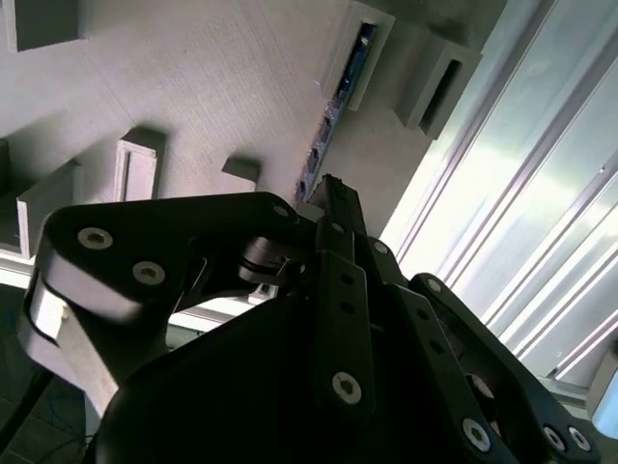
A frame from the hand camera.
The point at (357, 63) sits 139 mm from the camera.
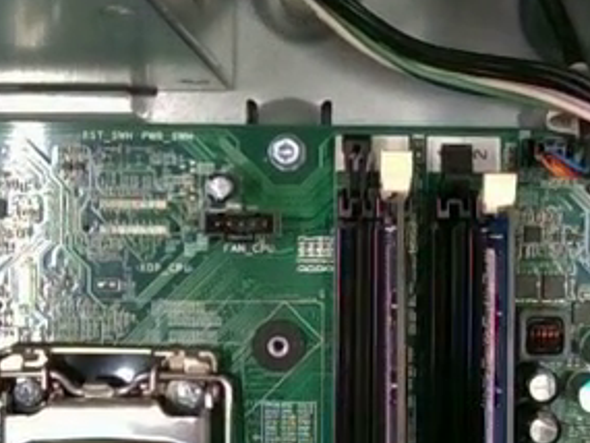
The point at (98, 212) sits 189 mm from the camera.
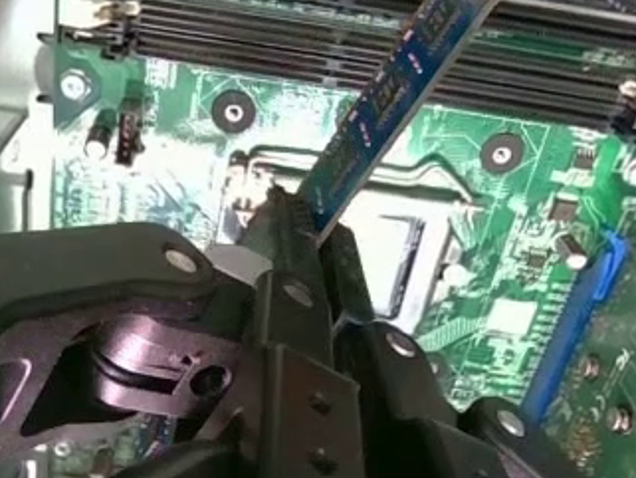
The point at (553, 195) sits 234 mm from the camera.
